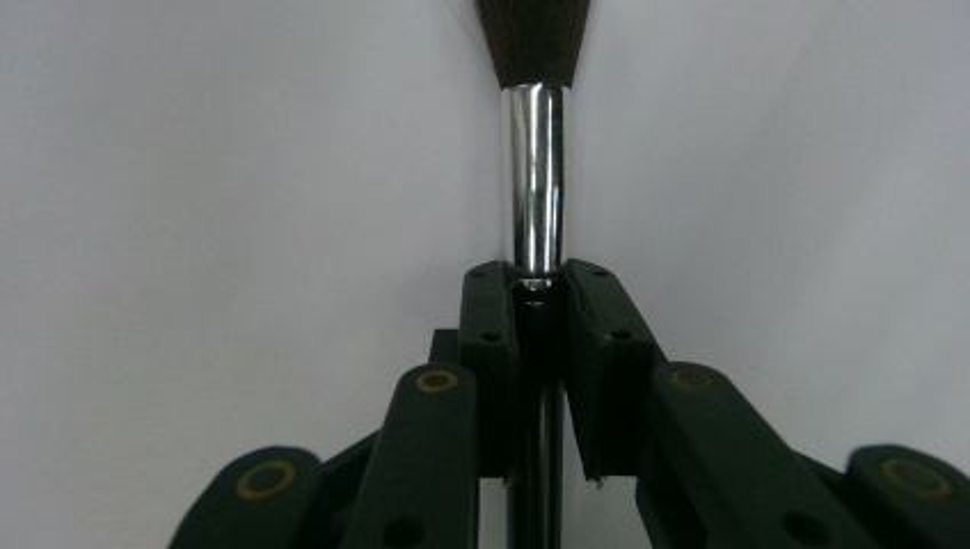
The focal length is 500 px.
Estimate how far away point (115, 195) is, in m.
0.106
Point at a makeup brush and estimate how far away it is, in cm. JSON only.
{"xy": [534, 28], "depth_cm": 8.3}
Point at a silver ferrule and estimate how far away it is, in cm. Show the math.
Position in the image: (534, 101)
Edge pixels: (535, 85), (535, 275)
Size in pixels = 275 − 85 = 190 px
True size ≈ 3.2 cm
Distance = focal length × true size ÷ size in pixels = 500 × 3.2 ÷ 190 = 8.4 cm
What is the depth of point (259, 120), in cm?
10.3
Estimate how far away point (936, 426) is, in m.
0.107
